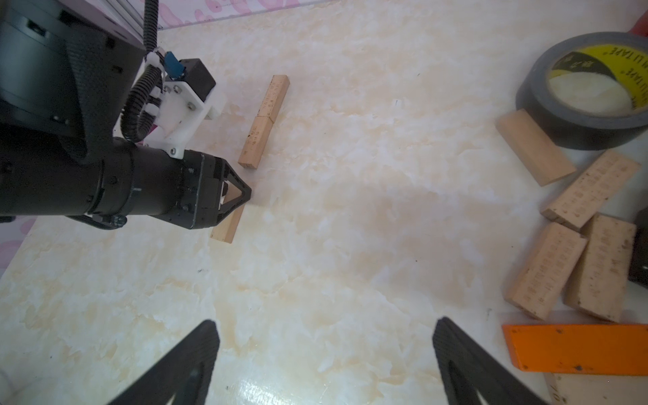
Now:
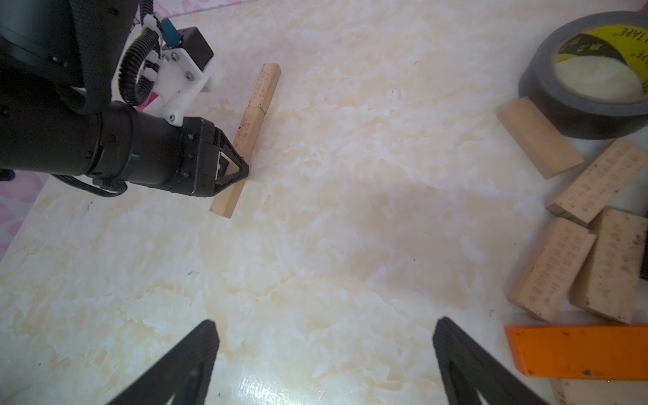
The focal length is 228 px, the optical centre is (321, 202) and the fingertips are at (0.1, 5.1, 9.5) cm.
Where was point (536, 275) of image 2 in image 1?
[531, 276]
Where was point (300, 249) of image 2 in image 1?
[307, 249]
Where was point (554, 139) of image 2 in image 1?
[549, 149]
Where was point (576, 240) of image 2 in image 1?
[569, 244]
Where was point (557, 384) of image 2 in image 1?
[550, 378]
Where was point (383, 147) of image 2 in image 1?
[388, 154]
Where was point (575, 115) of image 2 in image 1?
[568, 128]
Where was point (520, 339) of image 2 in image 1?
[516, 336]
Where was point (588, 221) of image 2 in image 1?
[579, 226]
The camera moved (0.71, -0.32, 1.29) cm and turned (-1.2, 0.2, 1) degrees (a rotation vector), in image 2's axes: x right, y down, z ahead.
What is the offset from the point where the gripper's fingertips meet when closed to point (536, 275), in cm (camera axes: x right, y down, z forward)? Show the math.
In image 1: (531, 276)
Lens distortion: small
With the camera's turn undone = (531, 276) rotated by (1.2, -0.2, -1) degrees = (529, 267)
Parallax in y = 267 − 275 = -8 px, too small to triangulate
Depth ≈ 17.8 cm
Right of the camera ≈ 16.9 cm
Down from the camera ≈ 5.3 cm
From the fingertips = (right, down, depth) − fingertips = (16.9, 5.3, 17.8) − (0.1, 5.1, 9.5) = (16.8, 0.2, 8.3) cm
Between the fingers? no
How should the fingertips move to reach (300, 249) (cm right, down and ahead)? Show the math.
In image 1: (307, 249)
Lens distortion: small
With the camera's turn undone = (307, 249) rotated by (1.2, -0.2, -1) degrees = (307, 244)
Parallax in x = 307 − 300 = 7 px, too small to triangulate
Depth ≈ 25.4 cm
Right of the camera ≈ -2.3 cm
Down from the camera ≈ 4.9 cm
From the fingertips = (right, down, depth) − fingertips = (-2.3, 4.9, 25.4) − (0.1, 5.1, 9.5) = (-2.4, -0.2, 15.9) cm
Between the fingers? no
